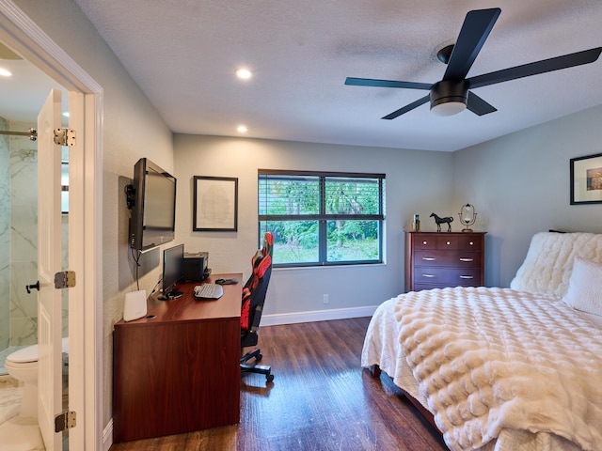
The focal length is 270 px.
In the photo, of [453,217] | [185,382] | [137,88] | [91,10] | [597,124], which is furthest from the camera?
[453,217]

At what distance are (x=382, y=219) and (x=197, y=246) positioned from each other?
2.58 metres

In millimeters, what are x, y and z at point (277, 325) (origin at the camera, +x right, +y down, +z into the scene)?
(-313, 1307, 3465)

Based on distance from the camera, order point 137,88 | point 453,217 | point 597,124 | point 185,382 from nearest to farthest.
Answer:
point 185,382 < point 137,88 < point 597,124 < point 453,217

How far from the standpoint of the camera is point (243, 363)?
8.18 feet

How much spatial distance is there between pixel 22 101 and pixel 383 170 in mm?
3899

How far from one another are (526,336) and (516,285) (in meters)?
1.49

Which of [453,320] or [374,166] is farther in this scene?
[374,166]

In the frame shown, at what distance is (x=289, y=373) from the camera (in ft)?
7.88

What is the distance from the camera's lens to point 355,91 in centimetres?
217

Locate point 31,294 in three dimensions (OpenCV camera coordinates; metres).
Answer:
(-2.59, 0.67, 2.56)

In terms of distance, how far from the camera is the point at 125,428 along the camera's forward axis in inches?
64.8

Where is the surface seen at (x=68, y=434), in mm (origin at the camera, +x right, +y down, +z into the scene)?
(-1327, 1193, 1514)

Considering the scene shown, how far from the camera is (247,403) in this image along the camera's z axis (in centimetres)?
201

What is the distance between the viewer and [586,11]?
1.32 metres

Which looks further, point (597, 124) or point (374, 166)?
point (374, 166)

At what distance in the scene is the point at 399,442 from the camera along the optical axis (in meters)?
1.65

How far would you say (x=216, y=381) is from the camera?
5.71 ft

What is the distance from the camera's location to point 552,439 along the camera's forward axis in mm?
1097

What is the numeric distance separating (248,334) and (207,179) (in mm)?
1961

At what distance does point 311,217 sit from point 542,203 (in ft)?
8.69

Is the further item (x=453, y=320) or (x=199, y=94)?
(x=199, y=94)

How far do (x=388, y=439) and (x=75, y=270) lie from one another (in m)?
2.08
